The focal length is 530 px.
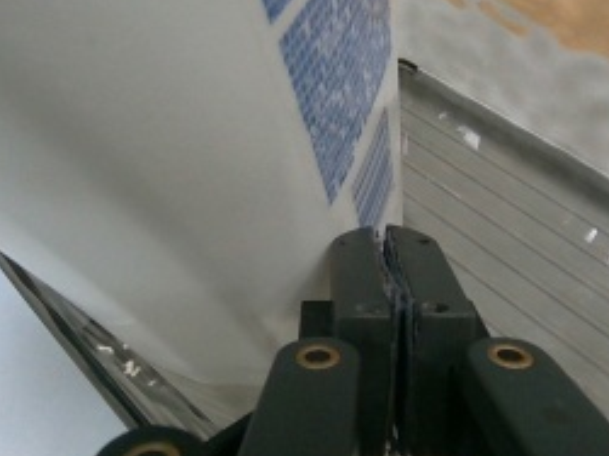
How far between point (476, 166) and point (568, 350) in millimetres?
72

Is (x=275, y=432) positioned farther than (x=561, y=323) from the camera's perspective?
No

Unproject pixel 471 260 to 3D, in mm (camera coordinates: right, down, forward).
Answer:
(56, 11, 172)

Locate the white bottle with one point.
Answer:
[122,132]

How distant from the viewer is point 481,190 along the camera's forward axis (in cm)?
18.4

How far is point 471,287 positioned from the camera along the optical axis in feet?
0.55

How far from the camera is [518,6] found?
0.16 m

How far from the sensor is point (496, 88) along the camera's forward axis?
0.632 feet

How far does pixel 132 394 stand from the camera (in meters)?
0.17

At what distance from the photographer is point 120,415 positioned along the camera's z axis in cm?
16.8

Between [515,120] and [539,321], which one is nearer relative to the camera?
[539,321]

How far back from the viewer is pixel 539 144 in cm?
18.9

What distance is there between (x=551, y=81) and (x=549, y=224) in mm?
47

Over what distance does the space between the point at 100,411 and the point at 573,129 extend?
18.3cm

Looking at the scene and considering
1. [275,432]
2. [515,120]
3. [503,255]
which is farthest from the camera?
[515,120]

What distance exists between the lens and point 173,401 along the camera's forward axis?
16.6 centimetres

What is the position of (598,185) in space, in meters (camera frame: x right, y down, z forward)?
(0.102, -0.015, 0.177)

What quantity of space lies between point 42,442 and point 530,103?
198mm
